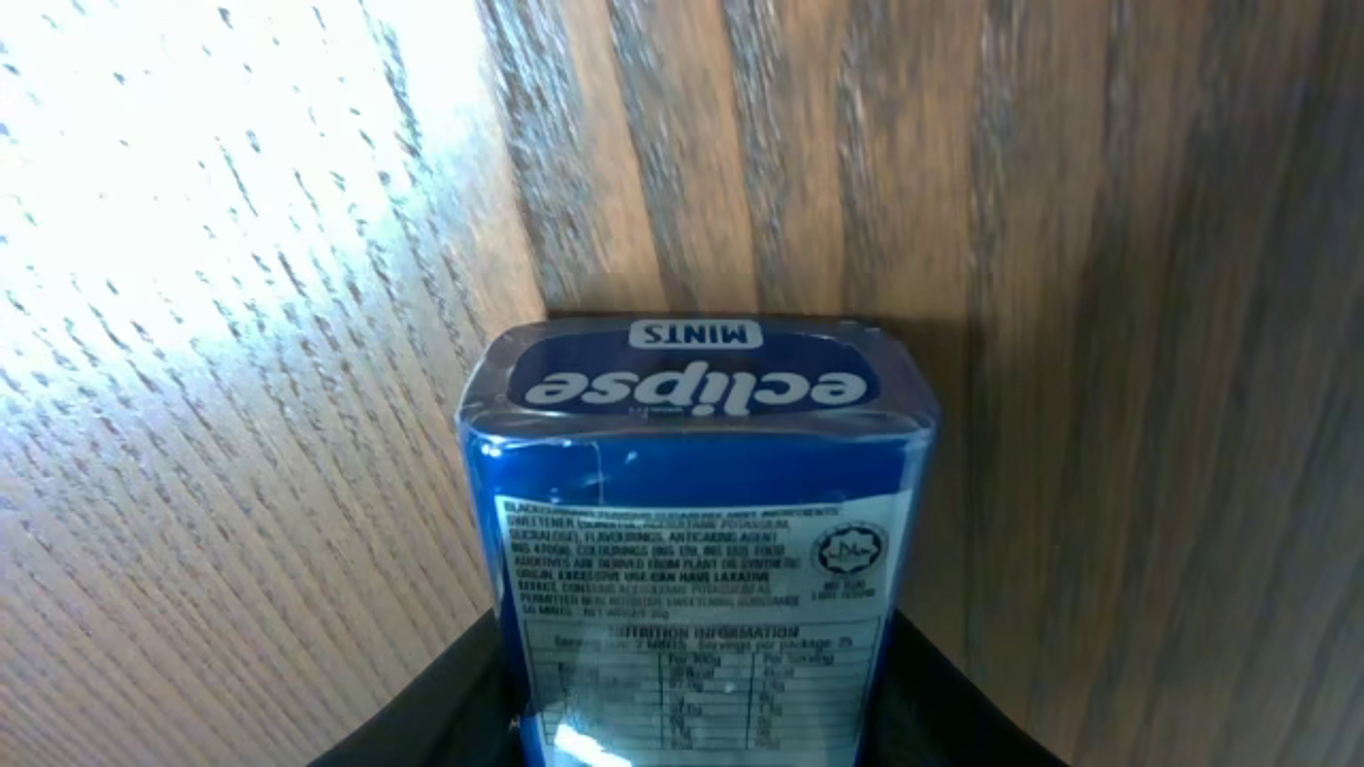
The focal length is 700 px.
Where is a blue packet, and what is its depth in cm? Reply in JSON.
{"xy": [697, 448], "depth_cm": 5.7}
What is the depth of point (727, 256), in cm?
6.9
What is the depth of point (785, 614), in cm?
6.4
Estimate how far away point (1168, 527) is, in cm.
8.6
